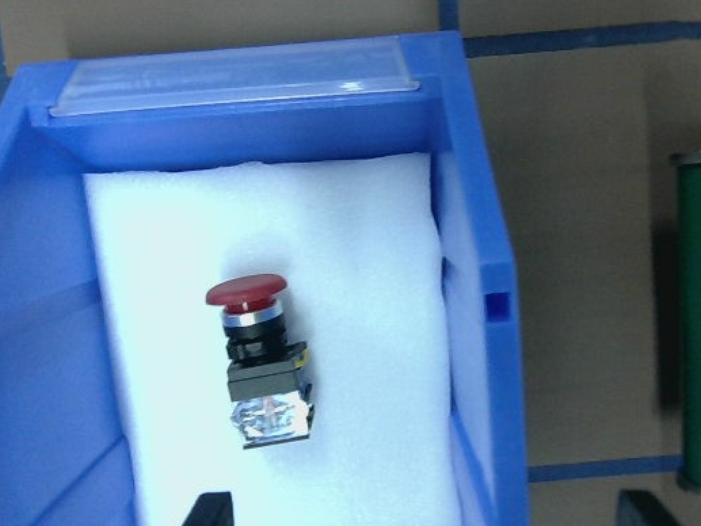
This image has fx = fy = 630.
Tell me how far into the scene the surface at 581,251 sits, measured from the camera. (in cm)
33.6 cm

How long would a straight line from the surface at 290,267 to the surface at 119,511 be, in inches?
5.9 in

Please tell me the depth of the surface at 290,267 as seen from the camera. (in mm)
314 mm

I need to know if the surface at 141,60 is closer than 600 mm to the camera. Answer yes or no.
yes

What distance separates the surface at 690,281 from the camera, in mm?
273 mm

